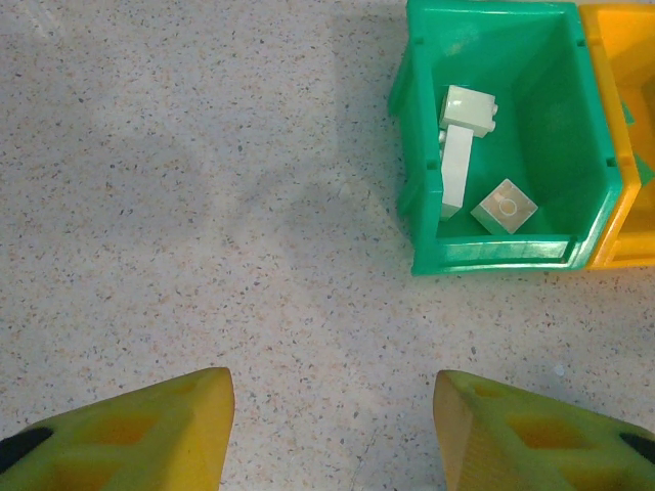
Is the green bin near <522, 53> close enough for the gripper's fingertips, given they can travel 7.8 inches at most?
no
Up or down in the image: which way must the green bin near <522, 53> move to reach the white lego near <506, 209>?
down
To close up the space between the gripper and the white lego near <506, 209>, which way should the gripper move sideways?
right
